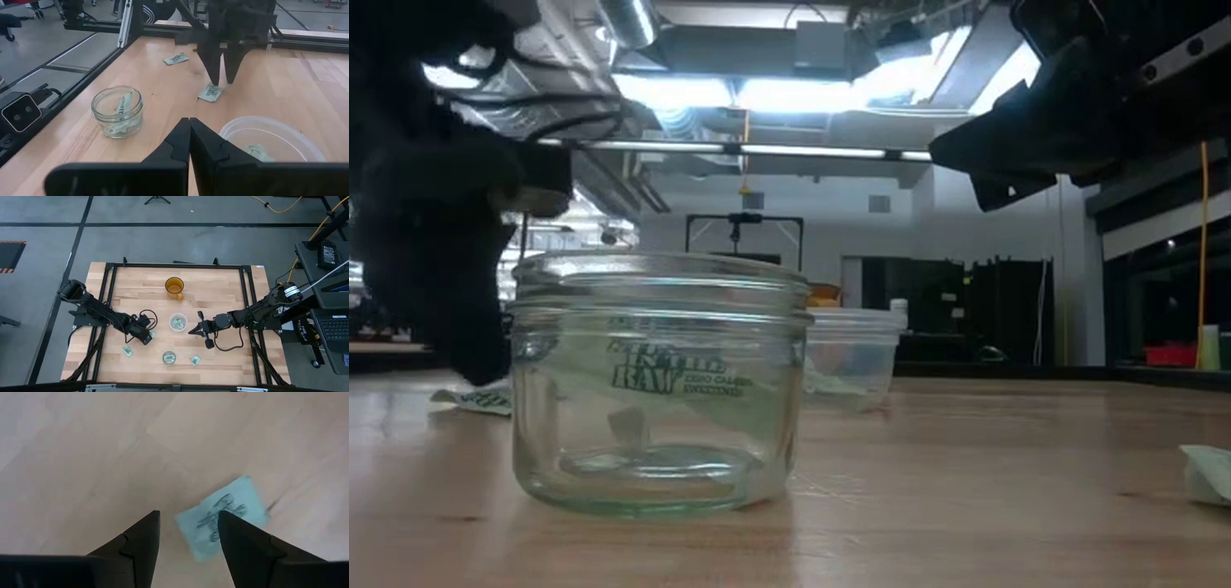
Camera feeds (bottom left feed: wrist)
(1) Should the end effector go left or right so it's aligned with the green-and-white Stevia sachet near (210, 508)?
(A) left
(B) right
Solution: B
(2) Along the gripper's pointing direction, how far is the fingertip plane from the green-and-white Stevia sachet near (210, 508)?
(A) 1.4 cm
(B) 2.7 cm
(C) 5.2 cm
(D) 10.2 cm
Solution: B
